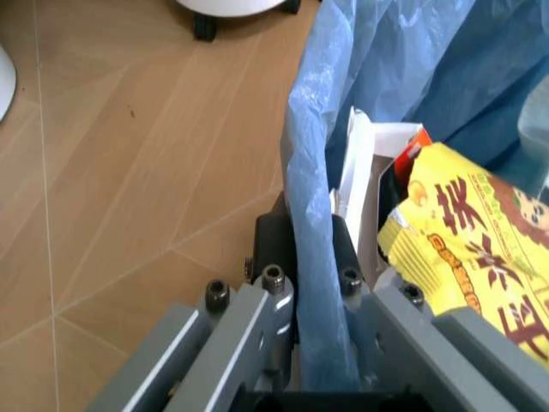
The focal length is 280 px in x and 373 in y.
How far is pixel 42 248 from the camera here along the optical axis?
504 mm

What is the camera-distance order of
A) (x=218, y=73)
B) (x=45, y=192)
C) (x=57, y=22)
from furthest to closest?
(x=57, y=22)
(x=218, y=73)
(x=45, y=192)

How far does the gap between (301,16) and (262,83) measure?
0.208 meters

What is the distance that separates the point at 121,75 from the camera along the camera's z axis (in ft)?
2.179

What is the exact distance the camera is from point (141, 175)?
0.556m

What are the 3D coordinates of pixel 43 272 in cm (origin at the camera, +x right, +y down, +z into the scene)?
(-40.4, 8.6, 48.6)

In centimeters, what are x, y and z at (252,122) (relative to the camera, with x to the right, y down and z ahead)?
(-4.3, -13.7, 59.9)

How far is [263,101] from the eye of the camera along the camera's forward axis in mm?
619

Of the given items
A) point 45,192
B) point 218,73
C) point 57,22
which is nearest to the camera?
point 45,192

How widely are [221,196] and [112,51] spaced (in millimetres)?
447

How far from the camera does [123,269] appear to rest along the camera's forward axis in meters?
0.484

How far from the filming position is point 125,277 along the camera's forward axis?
0.479 metres

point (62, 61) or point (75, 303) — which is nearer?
point (75, 303)

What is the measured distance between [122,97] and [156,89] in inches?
3.10

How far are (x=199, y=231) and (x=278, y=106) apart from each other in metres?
0.267

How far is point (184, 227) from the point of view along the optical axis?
0.511 meters

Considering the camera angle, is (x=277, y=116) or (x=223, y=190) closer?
(x=223, y=190)

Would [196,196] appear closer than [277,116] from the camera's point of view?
Yes

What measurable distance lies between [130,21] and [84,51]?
131 mm

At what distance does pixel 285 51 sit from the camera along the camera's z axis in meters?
0.678

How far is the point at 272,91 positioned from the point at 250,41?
0.144 meters

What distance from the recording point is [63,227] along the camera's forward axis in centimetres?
51.8

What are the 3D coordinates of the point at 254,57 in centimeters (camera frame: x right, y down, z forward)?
(-4.4, -27.4, 67.4)
